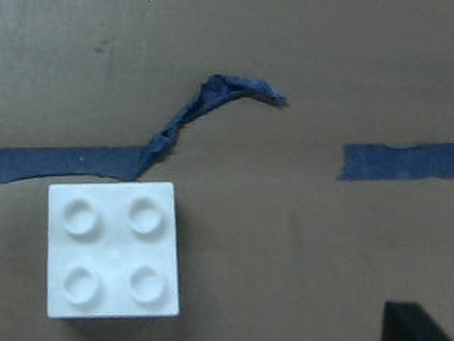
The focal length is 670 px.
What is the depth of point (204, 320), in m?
0.178
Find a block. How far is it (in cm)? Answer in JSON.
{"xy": [110, 230], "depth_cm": 16.5}
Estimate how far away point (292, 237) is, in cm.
18.3
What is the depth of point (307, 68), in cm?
19.7
